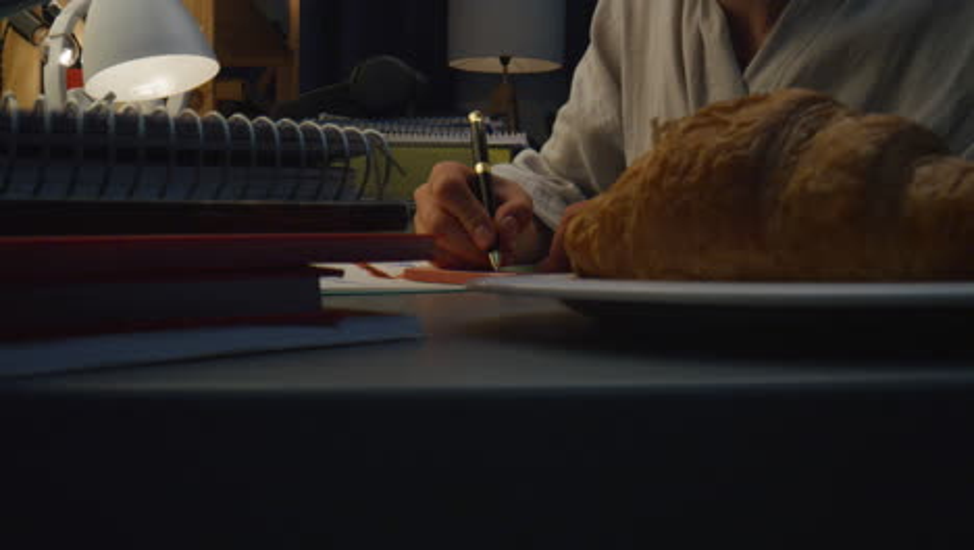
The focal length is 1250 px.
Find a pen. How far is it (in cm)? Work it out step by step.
Location: (483, 173)
Endpoints: (473, 111), (496, 269)
Size in the image = √((496 − 473)² + (269 − 111)²) = 160 px
True size ≈ 11.6 cm
Depth = focal length × true size ÷ size in the image = 1250 × 11.6 ÷ 160 = 90.6 cm
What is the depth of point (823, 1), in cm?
91.2
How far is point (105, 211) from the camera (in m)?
0.508
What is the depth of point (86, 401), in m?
0.463
